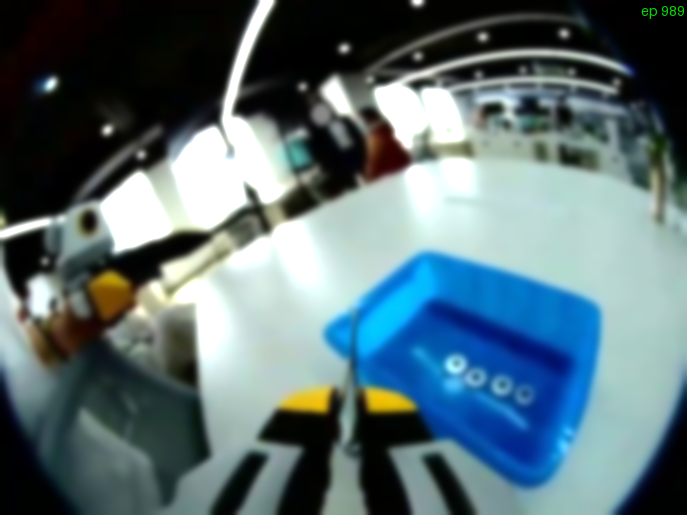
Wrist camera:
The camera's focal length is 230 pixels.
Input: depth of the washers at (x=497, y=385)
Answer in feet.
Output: Approximately 0.4 ft.
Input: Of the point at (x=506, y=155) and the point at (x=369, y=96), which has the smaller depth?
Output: Looks like the point at (x=506, y=155).
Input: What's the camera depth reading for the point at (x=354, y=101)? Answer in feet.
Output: 9.6 ft, roughly.
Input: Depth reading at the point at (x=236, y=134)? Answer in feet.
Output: Its depth is about 10.4 ft.
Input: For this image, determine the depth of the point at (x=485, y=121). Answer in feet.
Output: Roughly 11.1 ft.
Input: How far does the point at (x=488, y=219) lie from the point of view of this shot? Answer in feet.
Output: About 1.1 ft from the camera.
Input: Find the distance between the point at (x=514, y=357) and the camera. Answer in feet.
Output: That's 0.4 ft.
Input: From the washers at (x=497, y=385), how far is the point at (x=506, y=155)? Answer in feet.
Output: Somewhere around 8.5 ft.
